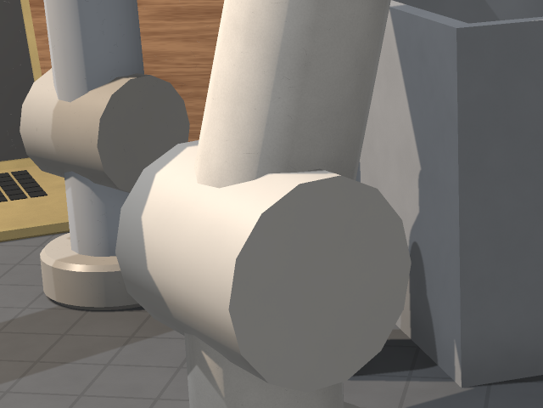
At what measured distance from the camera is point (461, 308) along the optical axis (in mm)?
798

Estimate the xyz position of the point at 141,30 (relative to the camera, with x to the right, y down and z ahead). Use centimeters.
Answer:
(-15.0, -19.9, 152.6)

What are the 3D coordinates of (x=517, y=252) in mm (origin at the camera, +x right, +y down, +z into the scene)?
(148, 29, 798)

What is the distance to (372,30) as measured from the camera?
0.611 meters

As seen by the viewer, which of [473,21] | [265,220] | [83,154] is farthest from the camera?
[473,21]

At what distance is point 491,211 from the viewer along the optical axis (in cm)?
78.7

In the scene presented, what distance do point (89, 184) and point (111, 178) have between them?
0.109ft

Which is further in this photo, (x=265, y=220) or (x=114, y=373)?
(x=114, y=373)

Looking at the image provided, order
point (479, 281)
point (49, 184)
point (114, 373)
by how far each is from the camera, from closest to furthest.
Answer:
point (479, 281)
point (114, 373)
point (49, 184)

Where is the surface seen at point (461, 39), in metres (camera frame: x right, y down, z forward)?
(0.108, -0.093, 0.755)

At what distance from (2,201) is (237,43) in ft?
2.247

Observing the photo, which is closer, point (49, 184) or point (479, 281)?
point (479, 281)

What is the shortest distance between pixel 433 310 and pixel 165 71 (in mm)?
759

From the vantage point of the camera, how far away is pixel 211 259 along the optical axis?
58.7 cm

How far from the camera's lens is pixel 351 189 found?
598 mm

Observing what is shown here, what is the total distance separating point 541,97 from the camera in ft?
2.549

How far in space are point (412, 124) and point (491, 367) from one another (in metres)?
0.159

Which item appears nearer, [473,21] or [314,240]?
[314,240]

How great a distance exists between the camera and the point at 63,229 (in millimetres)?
1177

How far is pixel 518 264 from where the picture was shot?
2.626 ft

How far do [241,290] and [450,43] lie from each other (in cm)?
25.6

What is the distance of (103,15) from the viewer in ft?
3.087

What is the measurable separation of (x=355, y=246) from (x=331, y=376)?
0.202 feet
